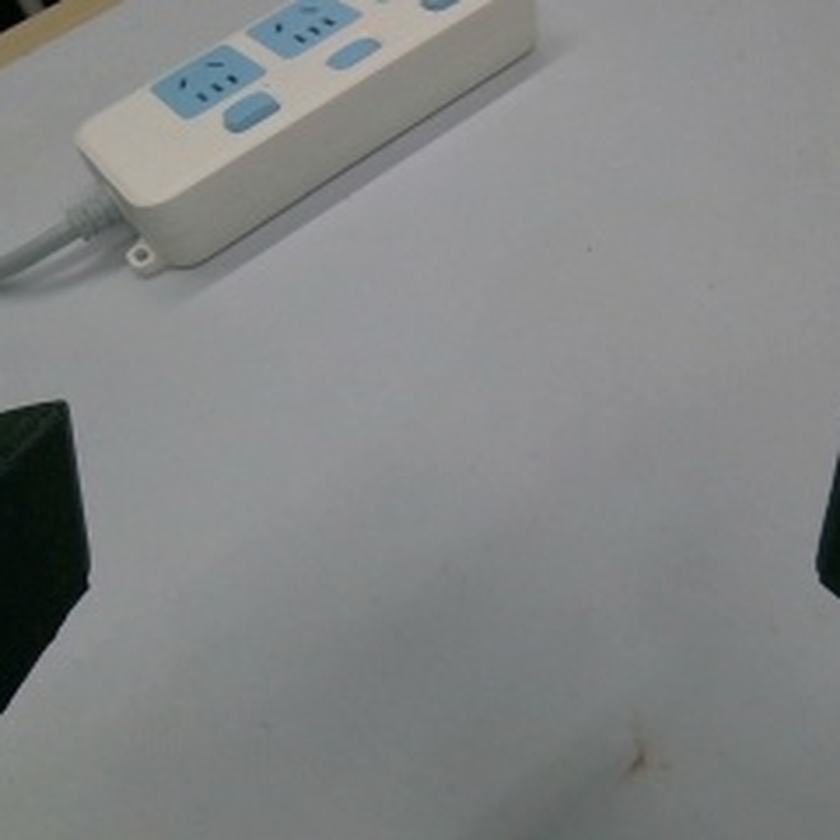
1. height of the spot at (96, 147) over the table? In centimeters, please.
Its height is 2.9 centimeters.
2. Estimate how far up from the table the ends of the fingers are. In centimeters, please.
The tips are 7.1 centimeters up.
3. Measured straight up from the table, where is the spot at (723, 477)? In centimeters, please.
Its height is 0.0 centimeters.
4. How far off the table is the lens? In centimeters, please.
The camera is at 16.4 centimeters.
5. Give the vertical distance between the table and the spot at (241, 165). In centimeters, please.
Its height is 2.6 centimeters.
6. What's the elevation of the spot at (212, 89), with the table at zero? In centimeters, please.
Its height is 3.0 centimeters.
